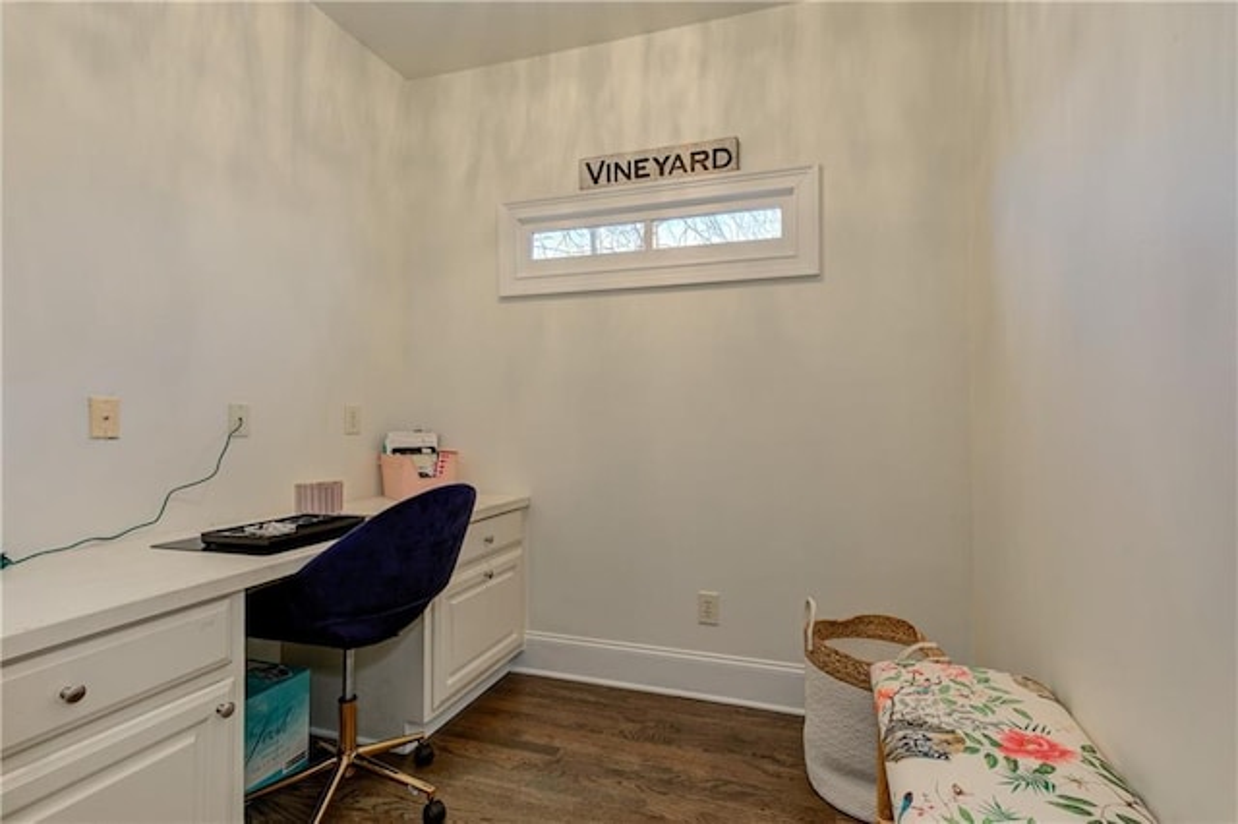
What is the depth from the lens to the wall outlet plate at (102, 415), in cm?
172.1
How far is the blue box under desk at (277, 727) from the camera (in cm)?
185.5
